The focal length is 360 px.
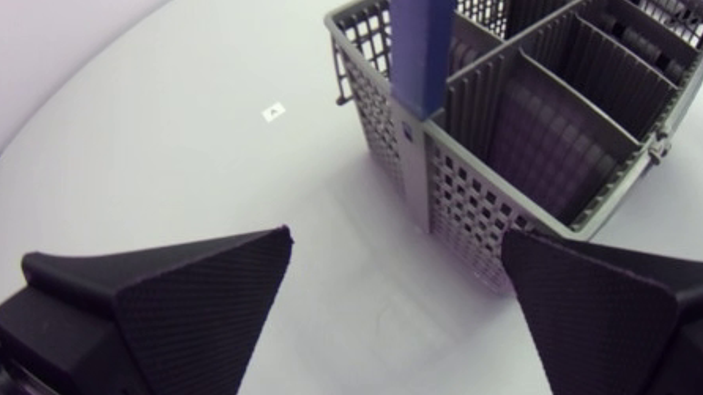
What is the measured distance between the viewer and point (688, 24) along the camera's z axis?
0.469ft

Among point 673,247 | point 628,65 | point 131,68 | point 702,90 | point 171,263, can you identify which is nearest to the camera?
point 171,263

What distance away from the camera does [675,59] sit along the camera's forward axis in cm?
13.2

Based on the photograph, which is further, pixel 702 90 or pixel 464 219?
pixel 702 90

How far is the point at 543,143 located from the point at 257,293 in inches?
5.57

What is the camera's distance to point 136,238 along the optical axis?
0.876ft

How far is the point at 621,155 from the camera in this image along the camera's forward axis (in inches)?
4.63

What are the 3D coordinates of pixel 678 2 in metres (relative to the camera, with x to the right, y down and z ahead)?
(0.223, -0.128, 0.139)

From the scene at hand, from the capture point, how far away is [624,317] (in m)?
0.05

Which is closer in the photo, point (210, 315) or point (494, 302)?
point (210, 315)

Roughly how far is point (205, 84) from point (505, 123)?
295 millimetres

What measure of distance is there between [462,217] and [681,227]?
188 mm

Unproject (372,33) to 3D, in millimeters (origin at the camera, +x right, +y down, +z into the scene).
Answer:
(10, -86, 173)

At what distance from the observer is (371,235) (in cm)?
23.0

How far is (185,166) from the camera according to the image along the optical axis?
290 millimetres

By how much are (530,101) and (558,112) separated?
1.6 centimetres

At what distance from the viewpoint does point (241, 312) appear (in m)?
0.08

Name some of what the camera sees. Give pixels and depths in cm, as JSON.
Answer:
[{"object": "table", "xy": [144, 66], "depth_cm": 38.4}]
